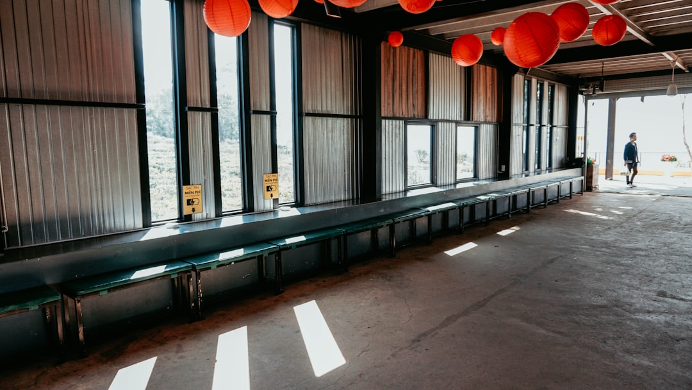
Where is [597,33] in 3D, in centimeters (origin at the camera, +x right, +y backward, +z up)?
(281, -482, 180)

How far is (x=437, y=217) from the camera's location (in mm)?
8562

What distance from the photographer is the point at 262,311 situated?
15.3 feet

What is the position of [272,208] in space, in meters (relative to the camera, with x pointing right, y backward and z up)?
(-1.04, -6.09, -0.19)

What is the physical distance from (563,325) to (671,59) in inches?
407

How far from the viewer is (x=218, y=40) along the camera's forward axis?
541 centimetres

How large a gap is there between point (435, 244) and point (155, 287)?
15.8 ft

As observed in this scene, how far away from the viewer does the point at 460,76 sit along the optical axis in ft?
31.3

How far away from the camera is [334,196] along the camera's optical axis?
6.98 m

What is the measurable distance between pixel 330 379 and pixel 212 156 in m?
3.21

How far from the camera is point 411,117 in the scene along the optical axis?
8.25 metres

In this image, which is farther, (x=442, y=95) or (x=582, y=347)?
(x=442, y=95)

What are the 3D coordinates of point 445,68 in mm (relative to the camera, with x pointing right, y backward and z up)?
(2088, -9039, 2639)

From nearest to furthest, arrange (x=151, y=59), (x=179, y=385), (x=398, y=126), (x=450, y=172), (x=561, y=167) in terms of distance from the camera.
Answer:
(x=179, y=385)
(x=151, y=59)
(x=398, y=126)
(x=450, y=172)
(x=561, y=167)

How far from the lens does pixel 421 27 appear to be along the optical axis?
22.6 feet

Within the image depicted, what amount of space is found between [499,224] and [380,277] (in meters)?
4.73

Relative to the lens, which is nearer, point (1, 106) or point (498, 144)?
point (1, 106)

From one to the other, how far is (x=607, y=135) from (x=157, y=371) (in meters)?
17.7

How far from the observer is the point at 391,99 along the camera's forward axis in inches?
307

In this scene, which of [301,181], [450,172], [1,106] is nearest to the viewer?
[1,106]

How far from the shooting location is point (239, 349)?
3799 mm

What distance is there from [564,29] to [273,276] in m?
4.25

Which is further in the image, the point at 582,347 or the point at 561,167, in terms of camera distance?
the point at 561,167
